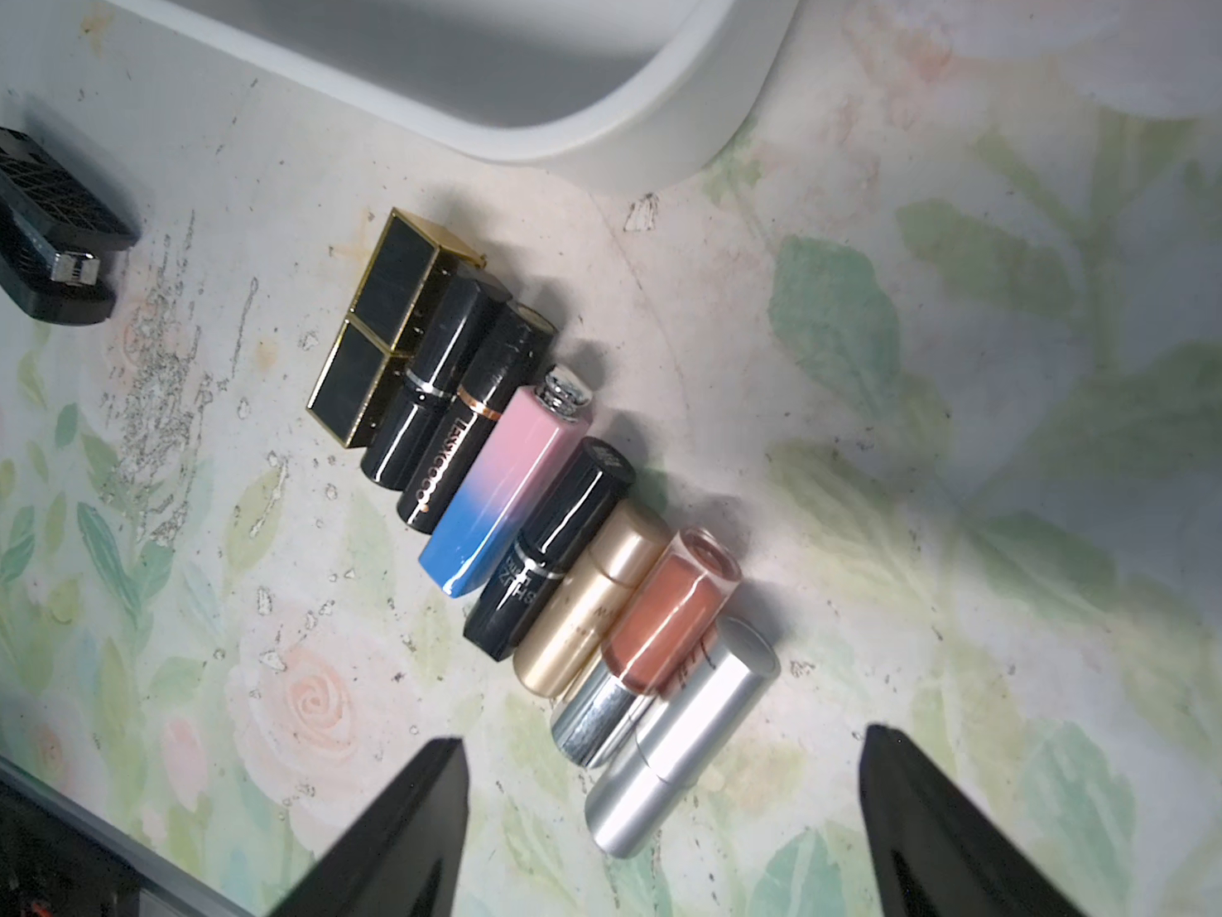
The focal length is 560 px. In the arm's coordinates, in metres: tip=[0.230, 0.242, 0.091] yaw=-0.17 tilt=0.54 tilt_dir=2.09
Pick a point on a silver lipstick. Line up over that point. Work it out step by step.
Silver lipstick: pixel (709, 716)
Going straight down, the gripper lands at: (748, 601)
Error right in the picture ≈ -0.007 m
Error up in the picture ≈ -0.026 m
Picture right, in the arm's axes = (cos(yaw), sin(yaw)) = (cos(-0.17), sin(-0.17)) = (0.986, -0.169)
Picture up, in the arm's axes = (-sin(yaw), cos(yaw)) = (0.169, 0.986)
Move = error right × picture right + error up × picture up = -0.007 × (0.986, -0.169) + (-0.026) × (0.169, 0.986) = (-0.011, -0.024) m
New position = tip + move = (0.230, 0.242) + (-0.011, -0.024) = (0.219, 0.218) m
Length of the move = √((-0.011)² + (-0.024)²) = 0.026 m
Lined up before moving (within 0.02 m)? 0.026 ≥ 0.02, so no
